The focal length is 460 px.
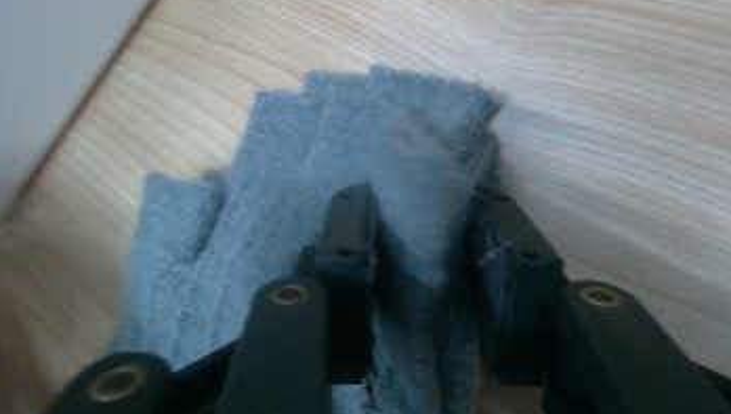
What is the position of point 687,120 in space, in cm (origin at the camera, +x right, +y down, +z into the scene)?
(7.5, -2.0, 10.4)

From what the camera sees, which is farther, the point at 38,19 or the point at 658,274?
the point at 38,19

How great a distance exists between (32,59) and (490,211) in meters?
0.178

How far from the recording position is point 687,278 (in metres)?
0.096

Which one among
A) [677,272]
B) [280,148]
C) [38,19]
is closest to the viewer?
[677,272]

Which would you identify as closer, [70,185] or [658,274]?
[658,274]

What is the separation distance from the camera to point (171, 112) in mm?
171

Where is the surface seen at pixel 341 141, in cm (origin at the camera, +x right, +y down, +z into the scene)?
(-0.6, -1.6, 11.0)

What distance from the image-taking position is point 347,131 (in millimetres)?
110

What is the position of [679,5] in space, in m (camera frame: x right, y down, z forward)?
(0.079, -0.050, 0.111)

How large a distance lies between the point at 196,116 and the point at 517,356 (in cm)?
13.7

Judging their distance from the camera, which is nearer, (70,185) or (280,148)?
(280,148)

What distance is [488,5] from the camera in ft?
0.434

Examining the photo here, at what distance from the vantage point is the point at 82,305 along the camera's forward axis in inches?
6.35

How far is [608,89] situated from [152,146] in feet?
0.496

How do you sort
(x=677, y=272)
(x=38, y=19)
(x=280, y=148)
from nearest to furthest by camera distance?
1. (x=677, y=272)
2. (x=280, y=148)
3. (x=38, y=19)

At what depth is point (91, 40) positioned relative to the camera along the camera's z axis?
0.596 ft

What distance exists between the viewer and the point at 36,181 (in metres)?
0.191

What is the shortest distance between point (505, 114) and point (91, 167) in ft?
0.514

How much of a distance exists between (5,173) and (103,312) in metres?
0.077

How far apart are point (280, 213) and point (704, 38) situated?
110mm

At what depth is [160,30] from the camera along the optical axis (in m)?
0.187

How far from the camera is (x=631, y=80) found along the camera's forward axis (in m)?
0.111
